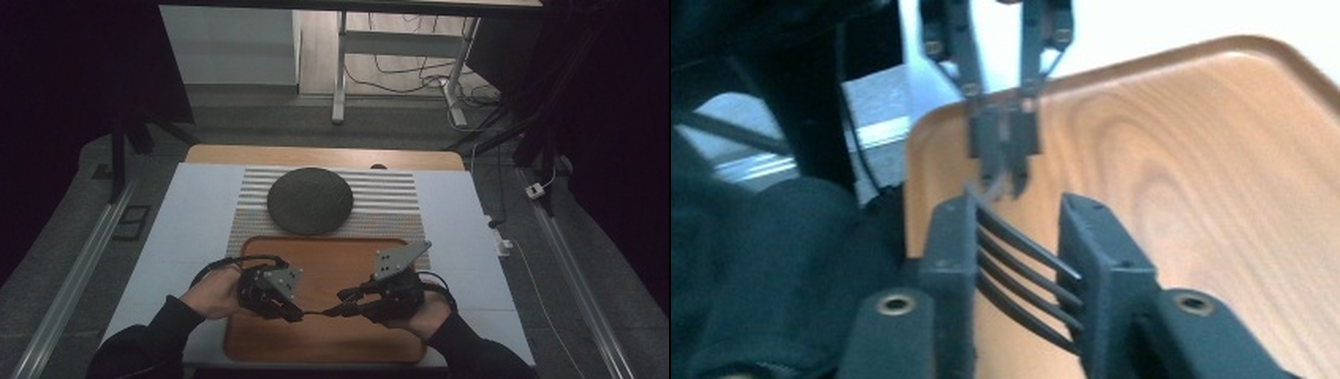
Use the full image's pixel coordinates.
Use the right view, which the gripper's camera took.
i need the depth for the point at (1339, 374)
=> 18.8 cm
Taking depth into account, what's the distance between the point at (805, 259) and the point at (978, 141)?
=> 13.4 cm
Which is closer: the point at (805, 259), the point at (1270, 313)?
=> the point at (1270, 313)
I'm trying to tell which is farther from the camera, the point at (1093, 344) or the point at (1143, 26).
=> the point at (1143, 26)
